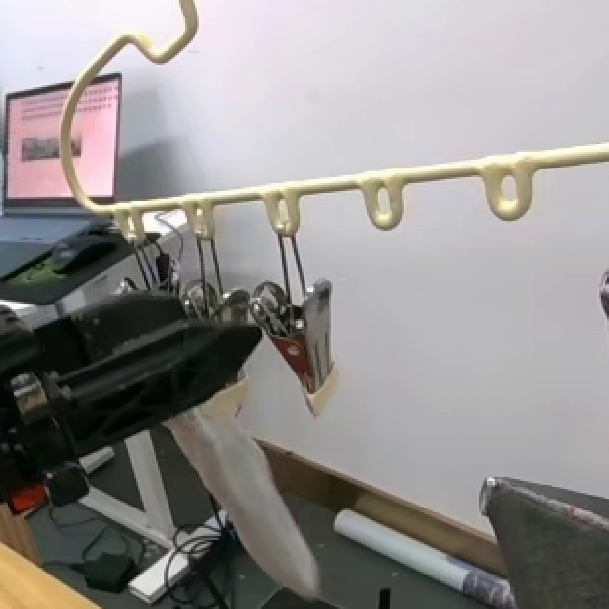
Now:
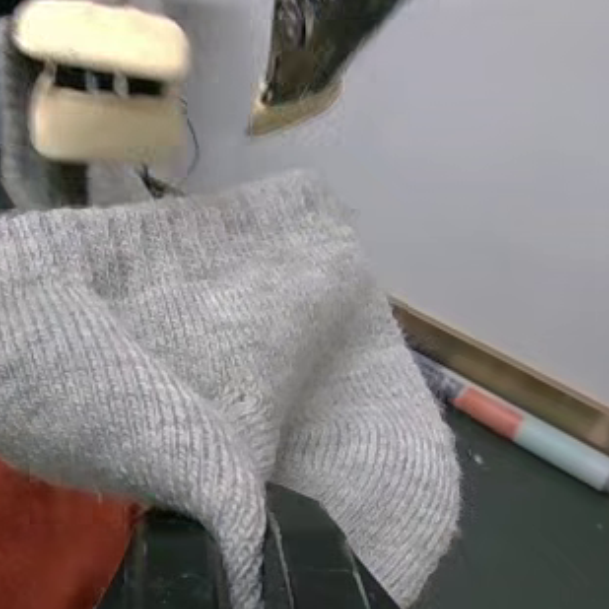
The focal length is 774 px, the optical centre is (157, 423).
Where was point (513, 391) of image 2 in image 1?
hidden
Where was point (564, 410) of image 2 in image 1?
out of view
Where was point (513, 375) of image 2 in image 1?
hidden
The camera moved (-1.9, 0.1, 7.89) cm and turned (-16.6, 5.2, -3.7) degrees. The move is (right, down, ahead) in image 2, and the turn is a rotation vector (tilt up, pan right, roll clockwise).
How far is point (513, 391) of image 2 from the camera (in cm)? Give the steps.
Match in image 1: hidden, so can't triangulate
Estimated depth ≈ 112.4 cm
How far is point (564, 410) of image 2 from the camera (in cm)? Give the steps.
Match in image 1: out of view, so can't triangulate
Estimated depth ≈ 107.4 cm
